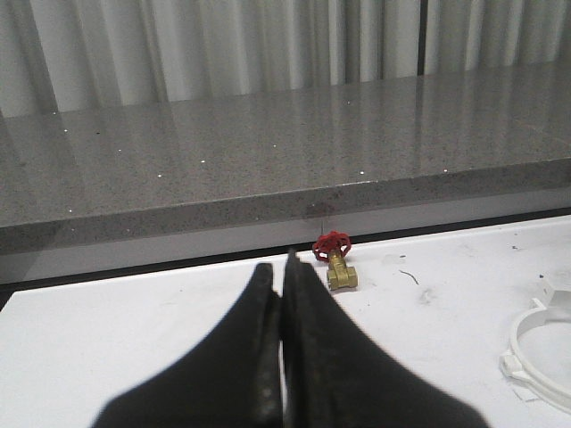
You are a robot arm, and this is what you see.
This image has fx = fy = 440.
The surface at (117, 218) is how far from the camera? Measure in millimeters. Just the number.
564
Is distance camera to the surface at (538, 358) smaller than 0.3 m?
nope
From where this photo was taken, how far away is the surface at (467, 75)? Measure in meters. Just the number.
1.159
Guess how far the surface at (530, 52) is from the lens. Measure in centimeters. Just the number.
128.6
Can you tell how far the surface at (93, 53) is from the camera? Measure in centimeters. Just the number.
108.6
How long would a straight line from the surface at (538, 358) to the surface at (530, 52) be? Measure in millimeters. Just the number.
1143
